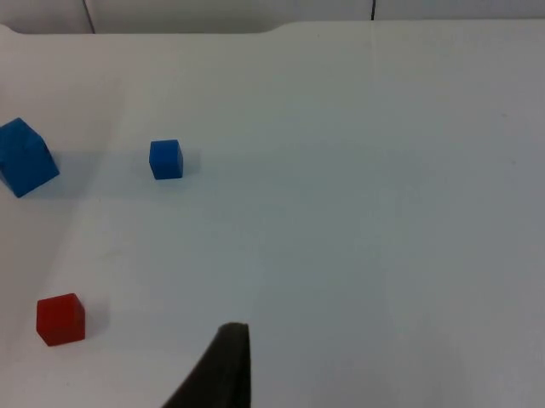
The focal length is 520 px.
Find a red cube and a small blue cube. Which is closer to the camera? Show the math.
Red cube: at (60, 319), depth ≈ 41.2 cm
Small blue cube: at (166, 158), depth ≈ 52.5 cm
Compare the depths: 41.2 < 52.5
Closer to the camera: red cube
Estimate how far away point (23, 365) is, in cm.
41.9
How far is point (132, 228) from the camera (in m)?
0.507
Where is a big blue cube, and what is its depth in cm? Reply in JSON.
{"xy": [25, 158], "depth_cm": 51.5}
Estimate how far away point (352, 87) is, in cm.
63.9
